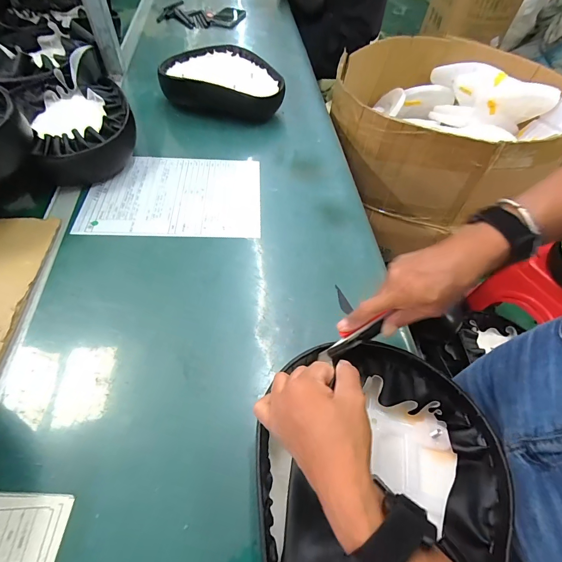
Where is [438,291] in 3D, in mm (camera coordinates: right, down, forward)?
(147, 10, 306)

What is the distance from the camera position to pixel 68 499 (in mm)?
318

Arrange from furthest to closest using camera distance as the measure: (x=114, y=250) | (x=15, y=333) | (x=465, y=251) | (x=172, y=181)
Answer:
1. (x=172, y=181)
2. (x=114, y=250)
3. (x=15, y=333)
4. (x=465, y=251)

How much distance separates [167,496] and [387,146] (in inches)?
29.56

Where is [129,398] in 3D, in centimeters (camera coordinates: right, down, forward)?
(-17.3, 13.4, 37.5)

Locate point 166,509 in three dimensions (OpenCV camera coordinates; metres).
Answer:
(-0.111, 0.222, 0.319)

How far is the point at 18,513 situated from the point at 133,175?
0.511m

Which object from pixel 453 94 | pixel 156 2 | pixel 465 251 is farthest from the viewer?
pixel 156 2

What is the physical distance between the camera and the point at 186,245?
0.518m

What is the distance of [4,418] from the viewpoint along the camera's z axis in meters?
0.351

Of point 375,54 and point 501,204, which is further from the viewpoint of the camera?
point 375,54

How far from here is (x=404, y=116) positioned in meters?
1.191

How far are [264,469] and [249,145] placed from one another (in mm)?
609

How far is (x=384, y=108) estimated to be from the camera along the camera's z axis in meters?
1.188

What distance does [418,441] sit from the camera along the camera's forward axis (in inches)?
12.79

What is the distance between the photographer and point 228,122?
2.410 ft

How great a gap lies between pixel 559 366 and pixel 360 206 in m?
0.364

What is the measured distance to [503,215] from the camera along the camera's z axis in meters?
0.310

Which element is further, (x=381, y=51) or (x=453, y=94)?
(x=453, y=94)

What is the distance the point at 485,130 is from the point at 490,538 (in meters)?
1.092

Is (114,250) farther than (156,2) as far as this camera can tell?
No

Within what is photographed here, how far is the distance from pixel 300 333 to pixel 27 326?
0.349m

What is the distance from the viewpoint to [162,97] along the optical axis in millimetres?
788
